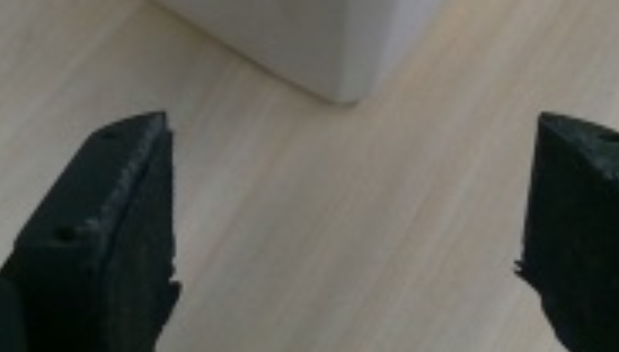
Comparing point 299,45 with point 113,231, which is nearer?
point 113,231

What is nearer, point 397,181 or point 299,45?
point 299,45

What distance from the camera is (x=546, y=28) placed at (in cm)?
24.5

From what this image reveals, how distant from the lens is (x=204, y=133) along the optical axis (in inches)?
9.32

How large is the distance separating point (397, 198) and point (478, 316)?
0.139 feet

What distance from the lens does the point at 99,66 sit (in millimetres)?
243

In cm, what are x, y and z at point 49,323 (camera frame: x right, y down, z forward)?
(-2.6, 1.5, 7.3)

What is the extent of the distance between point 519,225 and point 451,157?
0.029m

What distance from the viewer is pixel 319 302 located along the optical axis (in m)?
0.224

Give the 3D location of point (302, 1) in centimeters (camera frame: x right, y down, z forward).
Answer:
(-0.2, -4.2, 17.2)

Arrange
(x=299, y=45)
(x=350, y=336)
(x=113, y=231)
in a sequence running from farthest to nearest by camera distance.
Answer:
1. (x=350, y=336)
2. (x=299, y=45)
3. (x=113, y=231)

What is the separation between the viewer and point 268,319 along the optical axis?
0.223 metres

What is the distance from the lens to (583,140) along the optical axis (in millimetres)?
93

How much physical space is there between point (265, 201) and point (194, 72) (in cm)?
5.0

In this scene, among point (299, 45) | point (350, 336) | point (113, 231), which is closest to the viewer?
point (113, 231)

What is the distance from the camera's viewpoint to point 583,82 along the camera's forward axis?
0.788ft

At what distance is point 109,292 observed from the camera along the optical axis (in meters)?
0.074

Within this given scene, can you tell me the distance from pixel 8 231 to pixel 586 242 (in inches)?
7.48

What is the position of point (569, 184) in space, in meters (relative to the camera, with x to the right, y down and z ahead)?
(0.033, 0.001, 0.093)

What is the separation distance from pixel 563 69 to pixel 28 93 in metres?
0.177

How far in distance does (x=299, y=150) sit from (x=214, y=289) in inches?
1.98

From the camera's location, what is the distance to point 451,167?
0.234m
